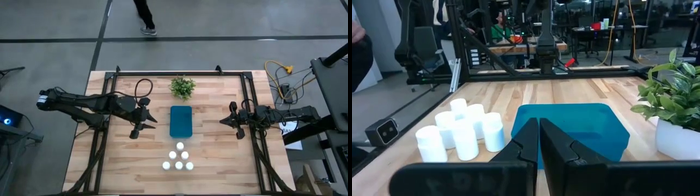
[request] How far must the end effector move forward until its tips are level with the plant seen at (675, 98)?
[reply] around 0.164 metres
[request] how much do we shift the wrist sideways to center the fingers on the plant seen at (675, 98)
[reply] right: 0.228 metres
